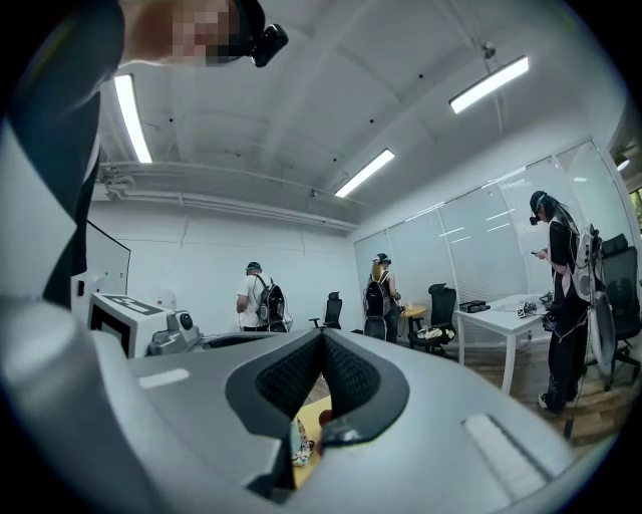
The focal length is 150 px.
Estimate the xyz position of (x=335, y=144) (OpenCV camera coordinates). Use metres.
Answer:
(0.216, -1.960, 2.356)

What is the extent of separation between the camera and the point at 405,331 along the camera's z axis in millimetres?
2405

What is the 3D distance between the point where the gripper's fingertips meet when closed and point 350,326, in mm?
3686

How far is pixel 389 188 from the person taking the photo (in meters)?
2.940

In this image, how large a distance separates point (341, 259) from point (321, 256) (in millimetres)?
556

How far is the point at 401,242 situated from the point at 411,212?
1.966 feet

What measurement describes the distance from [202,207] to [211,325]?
1988 mm

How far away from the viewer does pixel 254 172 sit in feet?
9.060

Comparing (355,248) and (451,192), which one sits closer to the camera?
(451,192)

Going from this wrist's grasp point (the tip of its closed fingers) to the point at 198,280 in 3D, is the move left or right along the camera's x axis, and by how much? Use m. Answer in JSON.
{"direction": "left", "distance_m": 2.084}

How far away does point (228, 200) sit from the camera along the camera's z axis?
7.112ft

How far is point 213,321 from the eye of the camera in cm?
204.5

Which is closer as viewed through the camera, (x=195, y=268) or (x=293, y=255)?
(x=195, y=268)

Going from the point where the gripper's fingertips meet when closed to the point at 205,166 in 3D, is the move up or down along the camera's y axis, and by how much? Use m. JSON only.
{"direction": "up", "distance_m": 1.258}

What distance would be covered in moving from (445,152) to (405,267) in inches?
87.42

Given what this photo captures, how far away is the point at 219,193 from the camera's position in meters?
2.687

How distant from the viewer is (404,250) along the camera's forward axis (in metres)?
2.643

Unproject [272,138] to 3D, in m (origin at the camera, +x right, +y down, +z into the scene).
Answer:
(-0.855, -1.935, 2.099)

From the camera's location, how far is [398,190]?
2763mm

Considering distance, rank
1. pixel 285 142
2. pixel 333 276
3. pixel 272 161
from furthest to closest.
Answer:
pixel 333 276
pixel 272 161
pixel 285 142

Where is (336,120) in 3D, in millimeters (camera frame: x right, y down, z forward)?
(206, -2085, 1922)

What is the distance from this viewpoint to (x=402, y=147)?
2225 millimetres

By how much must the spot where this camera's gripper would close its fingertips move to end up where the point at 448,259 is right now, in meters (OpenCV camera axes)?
(1.964, 0.040, 1.855)

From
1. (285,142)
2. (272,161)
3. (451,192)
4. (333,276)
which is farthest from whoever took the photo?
(333,276)

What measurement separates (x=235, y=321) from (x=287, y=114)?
3.400m

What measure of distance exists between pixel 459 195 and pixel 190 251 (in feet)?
14.822

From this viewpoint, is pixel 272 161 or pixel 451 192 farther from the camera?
pixel 272 161
